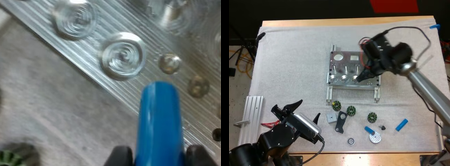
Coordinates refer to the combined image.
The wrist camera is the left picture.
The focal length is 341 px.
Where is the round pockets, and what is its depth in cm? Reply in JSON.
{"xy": [75, 17], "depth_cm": 28.5}
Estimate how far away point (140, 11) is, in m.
0.284
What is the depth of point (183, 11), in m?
0.283
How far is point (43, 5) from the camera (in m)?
0.285
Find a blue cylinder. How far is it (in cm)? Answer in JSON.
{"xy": [158, 124], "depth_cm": 11.4}
